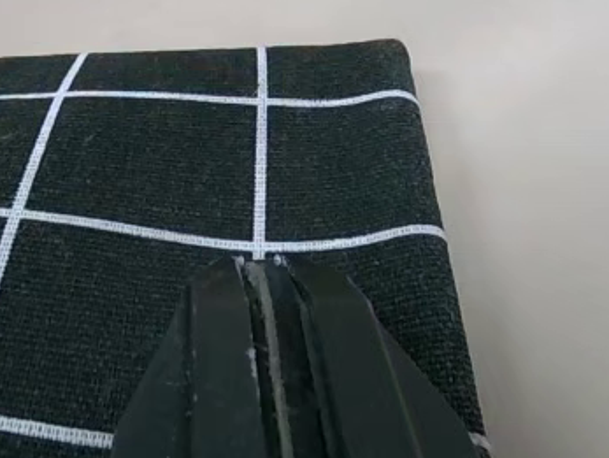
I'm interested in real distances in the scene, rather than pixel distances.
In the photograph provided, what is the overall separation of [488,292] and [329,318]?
61mm

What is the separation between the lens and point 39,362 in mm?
93

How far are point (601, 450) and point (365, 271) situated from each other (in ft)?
0.139

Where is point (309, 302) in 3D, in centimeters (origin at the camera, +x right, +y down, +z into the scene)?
(0.0, 0.8, 7.6)

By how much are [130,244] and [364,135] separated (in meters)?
0.049

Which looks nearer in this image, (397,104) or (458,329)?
(458,329)

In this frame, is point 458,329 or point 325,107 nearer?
point 458,329

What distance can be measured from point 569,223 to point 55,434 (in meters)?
0.102

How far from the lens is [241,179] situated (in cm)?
12.4

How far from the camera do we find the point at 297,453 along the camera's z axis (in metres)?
0.062

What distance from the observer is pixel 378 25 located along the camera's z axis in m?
0.188

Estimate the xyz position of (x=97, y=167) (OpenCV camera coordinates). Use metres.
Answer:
(-0.037, -0.011, 0.121)

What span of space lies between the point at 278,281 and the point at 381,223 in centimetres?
3.8

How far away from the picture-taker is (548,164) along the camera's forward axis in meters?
0.152

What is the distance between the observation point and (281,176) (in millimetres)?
126

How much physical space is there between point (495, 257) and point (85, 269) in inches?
2.91

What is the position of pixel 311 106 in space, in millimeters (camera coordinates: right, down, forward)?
(1, -25, 140)

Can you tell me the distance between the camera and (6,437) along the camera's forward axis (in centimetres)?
8.5

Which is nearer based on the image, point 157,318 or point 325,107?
point 157,318

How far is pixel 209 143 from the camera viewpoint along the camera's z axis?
130mm

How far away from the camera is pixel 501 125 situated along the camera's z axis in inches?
6.29
